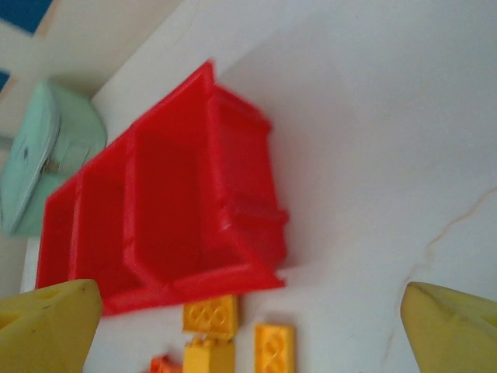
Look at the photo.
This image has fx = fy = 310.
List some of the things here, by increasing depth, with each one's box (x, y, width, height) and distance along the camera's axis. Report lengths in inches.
- yellow toy brick: [255, 324, 40, 49]; 9.1 in
- yellow toy brick: [182, 338, 53, 35]; 9.6 in
- yellow toy brick: [183, 295, 55, 45]; 10.3 in
- red plastic bin: [37, 62, 250, 253]; 12.4 in
- mint green case: [0, 82, 106, 154]; 19.0 in

